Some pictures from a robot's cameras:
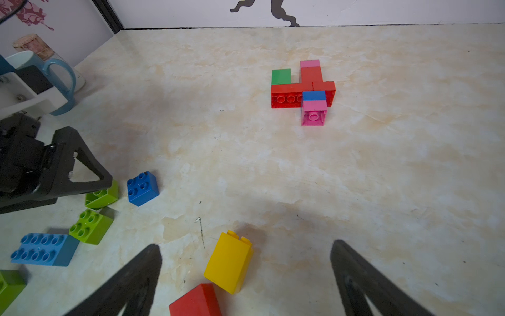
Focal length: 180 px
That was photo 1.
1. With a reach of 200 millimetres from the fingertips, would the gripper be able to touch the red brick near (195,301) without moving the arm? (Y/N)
Y
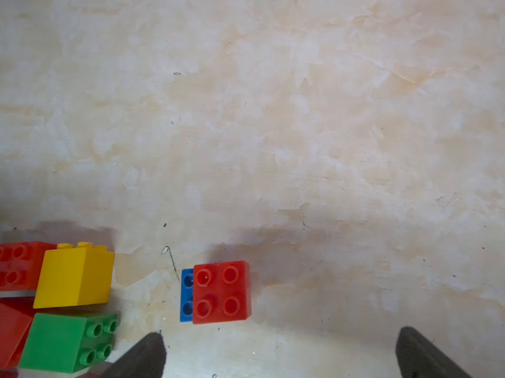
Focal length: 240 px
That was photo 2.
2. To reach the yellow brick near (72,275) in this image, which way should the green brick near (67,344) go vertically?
up
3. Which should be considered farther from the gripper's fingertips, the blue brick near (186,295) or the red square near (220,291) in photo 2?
blue brick
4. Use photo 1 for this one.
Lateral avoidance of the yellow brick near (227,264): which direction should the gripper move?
right
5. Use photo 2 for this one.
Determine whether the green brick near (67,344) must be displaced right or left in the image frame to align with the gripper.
right
